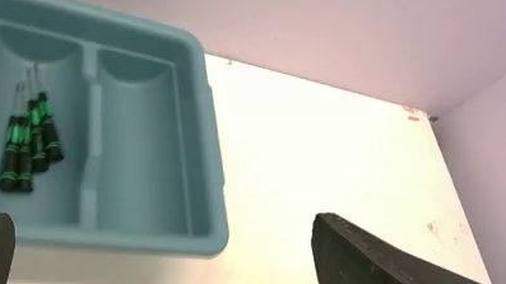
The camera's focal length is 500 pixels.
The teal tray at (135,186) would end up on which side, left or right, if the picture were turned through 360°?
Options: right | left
left
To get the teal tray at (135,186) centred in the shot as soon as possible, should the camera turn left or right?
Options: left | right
left
